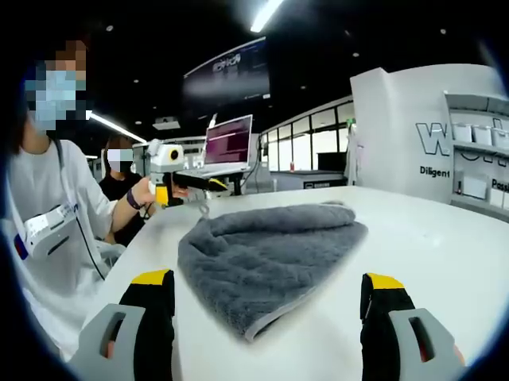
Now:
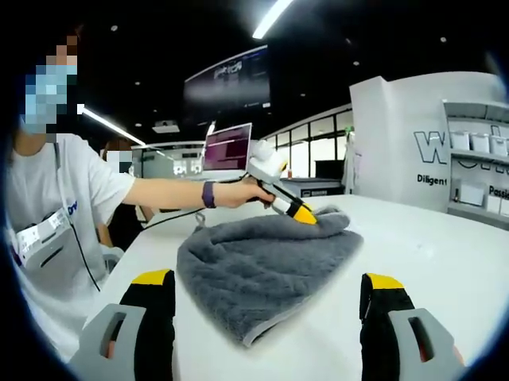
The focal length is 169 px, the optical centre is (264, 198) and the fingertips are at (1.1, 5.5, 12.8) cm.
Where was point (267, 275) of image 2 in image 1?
[270, 265]
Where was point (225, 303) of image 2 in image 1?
[226, 295]
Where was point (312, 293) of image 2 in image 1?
[316, 284]
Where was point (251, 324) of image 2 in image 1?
[254, 317]
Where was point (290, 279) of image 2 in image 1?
[294, 269]
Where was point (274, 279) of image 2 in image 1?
[278, 269]
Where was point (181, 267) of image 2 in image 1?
[182, 260]
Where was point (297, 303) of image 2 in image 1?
[302, 294]
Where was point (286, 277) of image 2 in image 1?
[290, 267]
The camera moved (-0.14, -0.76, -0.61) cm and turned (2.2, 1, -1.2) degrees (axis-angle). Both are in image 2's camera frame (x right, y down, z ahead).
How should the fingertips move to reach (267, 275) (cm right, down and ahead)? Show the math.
Same point in image 1: (270, 265)
Lens distortion: small
Corrected for the turn = (270, 265) rotated by (-2.2, -1, 1.2) degrees = (266, 273)
Shift in y = 273 - 275 = -2 px, too small to triangulate
Estimated depth ≈ 21.6 cm
Right of the camera ≈ 0.4 cm
Down from the camera ≈ 10.6 cm
Offset = (right, down, depth) - fingertips = (0.4, 10.6, 21.6) - (1.1, 5.5, 12.8) = (-0.7, 5.1, 8.8) cm
Between the fingers? no
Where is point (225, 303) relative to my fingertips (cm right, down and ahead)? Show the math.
Same point in image 1: (226, 295)
Lens distortion: too large to triangulate
Estimated depth ≈ 15.3 cm
Right of the camera ≈ -4.2 cm
Down from the camera ≈ 11.4 cm
Offset = (right, down, depth) - fingertips = (-4.2, 11.4, 15.3) - (1.1, 5.5, 12.8) = (-5.3, 5.9, 2.5) cm
Between the fingers? no
